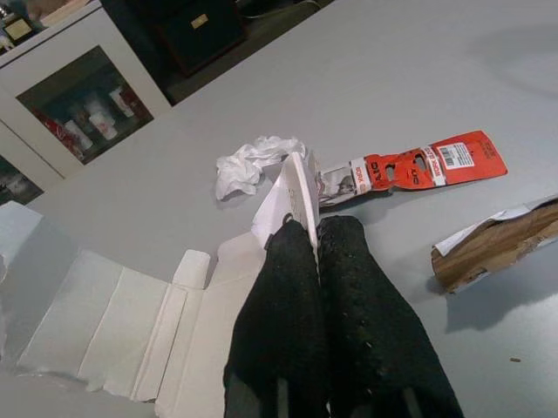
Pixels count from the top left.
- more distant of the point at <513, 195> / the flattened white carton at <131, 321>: point at <513, 195>
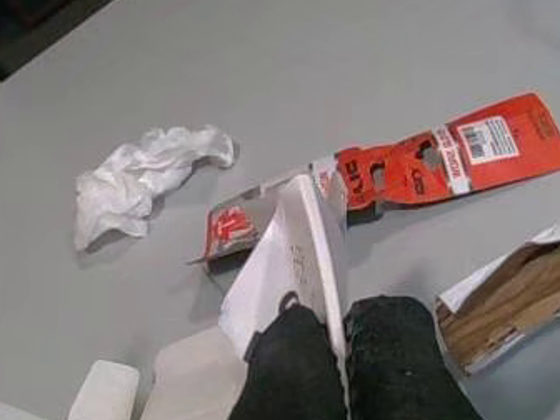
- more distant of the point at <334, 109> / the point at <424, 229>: point at <334, 109>
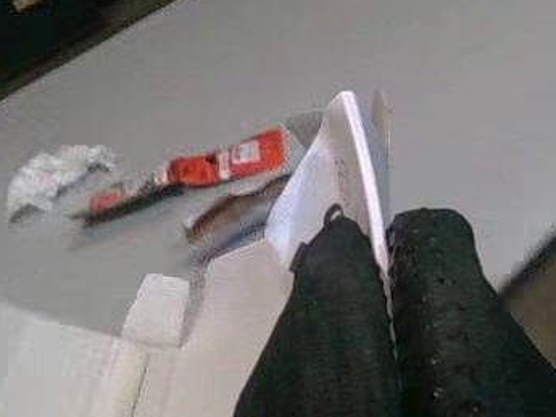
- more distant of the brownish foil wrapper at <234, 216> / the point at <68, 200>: point at <68, 200>
